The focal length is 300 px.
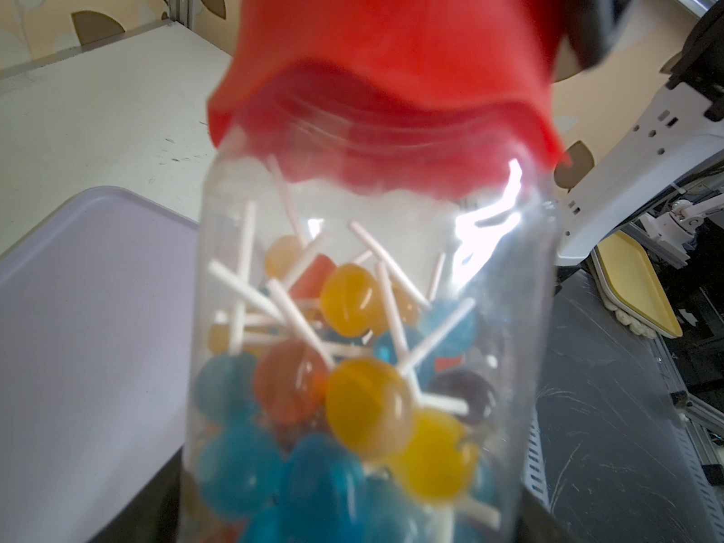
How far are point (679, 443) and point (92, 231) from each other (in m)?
0.959

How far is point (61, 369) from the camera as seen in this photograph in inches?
9.19

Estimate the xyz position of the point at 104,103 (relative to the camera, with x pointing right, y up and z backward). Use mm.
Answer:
(-369, 225, -401)

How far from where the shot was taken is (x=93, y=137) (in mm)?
364

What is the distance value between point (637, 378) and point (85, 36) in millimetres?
1156

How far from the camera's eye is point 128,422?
23.9 cm

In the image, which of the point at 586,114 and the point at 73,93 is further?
the point at 586,114

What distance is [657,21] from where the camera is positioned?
20.36 inches

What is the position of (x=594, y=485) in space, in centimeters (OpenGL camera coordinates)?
(31.5, -27.4, -44.5)

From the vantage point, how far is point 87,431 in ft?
0.733

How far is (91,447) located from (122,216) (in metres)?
0.226

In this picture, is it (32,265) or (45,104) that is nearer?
(32,265)

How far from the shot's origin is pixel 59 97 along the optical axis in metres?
0.372

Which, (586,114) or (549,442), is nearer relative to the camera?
(549,442)

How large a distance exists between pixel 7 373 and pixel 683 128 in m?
0.619

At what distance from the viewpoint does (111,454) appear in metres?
0.225

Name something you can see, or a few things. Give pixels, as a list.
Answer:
- candies (368, 404)

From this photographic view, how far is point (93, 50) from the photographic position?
44.5 cm
